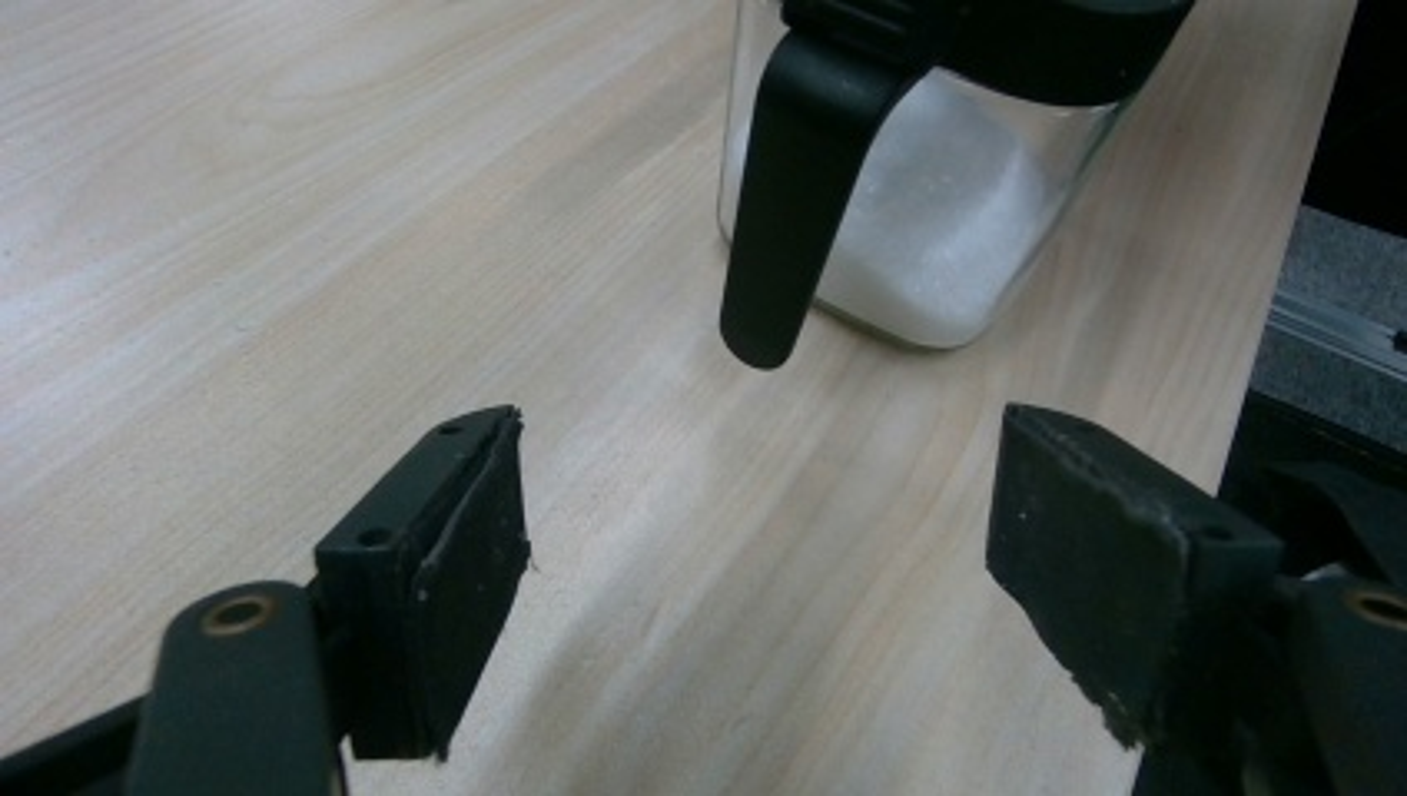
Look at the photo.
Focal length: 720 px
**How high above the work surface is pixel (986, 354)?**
roughly 0.0 centimeters

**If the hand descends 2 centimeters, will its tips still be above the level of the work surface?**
yes

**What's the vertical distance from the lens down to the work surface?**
roughly 13.2 centimeters

